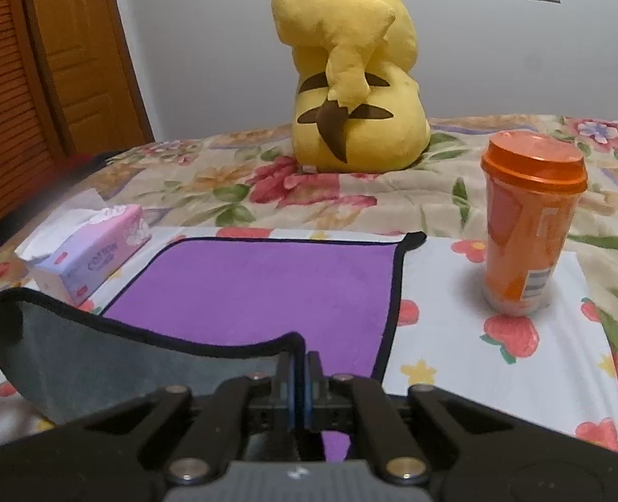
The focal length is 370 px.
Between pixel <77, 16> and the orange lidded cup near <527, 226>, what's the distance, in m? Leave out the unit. 1.980
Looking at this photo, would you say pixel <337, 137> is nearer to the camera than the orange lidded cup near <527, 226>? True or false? false
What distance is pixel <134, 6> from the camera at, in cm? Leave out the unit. 147.3
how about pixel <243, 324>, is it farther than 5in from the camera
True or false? true
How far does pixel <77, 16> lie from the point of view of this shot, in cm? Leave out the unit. 125.3
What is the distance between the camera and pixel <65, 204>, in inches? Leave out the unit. 16.7
